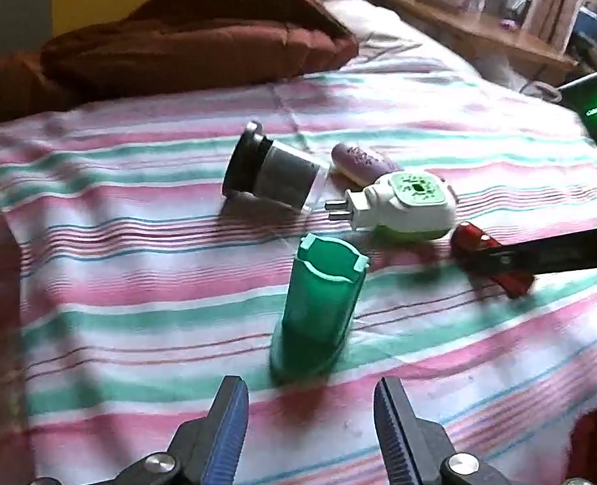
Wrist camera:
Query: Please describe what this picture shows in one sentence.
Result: The picture shows a green plastic container, a clear container with a black lid, a white and green plug-in device and other small items lying on a striped sheet, with dark gripper fingers at the bottom edge.
Query: In this picture, how far from the camera is the point near (201, 31) (centimeters)?
Result: 40.7
Query: The green plastic tube near (320, 310) — depth (centimeters)?
Result: 18.5
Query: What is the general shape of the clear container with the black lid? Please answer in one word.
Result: Cylindrical
Query: What's the depth of the striped bed sheet near (123, 228) in this frame (centimeters)?
Result: 25.6
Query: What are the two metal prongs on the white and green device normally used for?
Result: Plugging into an electrical socket
